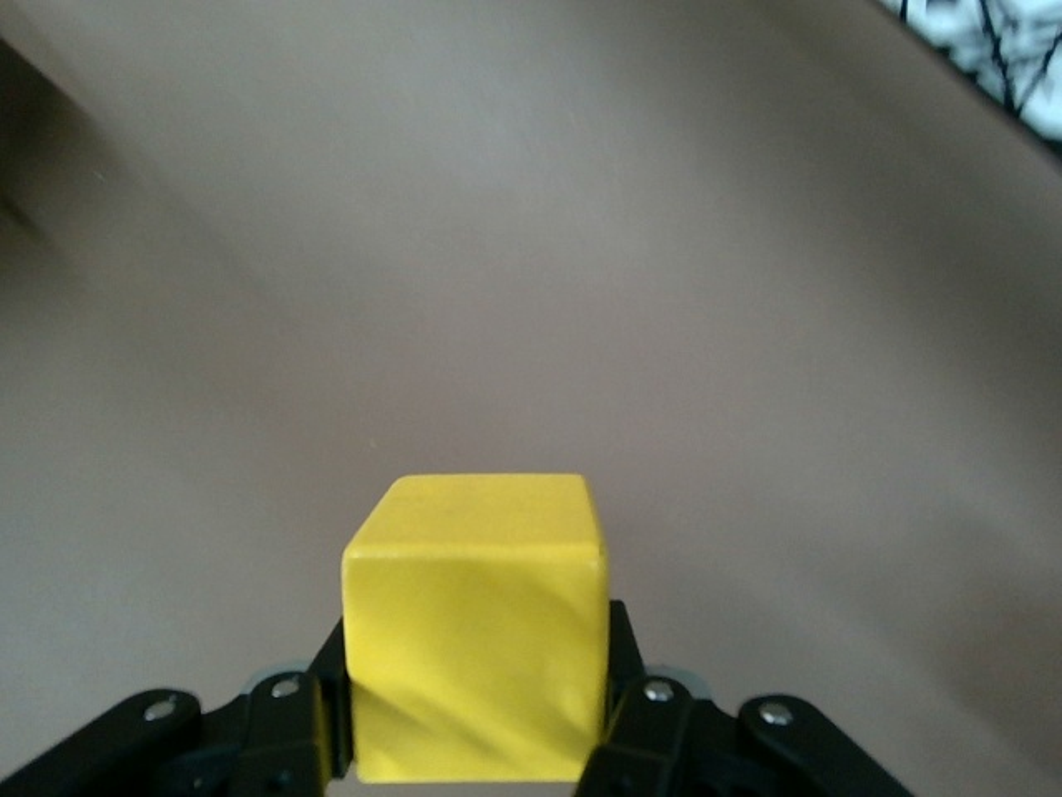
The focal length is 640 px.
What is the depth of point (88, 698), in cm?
51.3
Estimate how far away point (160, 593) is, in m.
0.49
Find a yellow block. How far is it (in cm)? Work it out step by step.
Position in the image: (477, 573)
Endpoints: (345, 628), (606, 628)
Span in pixels = 606 - 345 = 261 px
Physical span ≈ 5.1 cm
Distance = focal length × physical span / span in pixels = 640 × 5.1 / 261 = 12.5 cm
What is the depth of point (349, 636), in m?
0.13
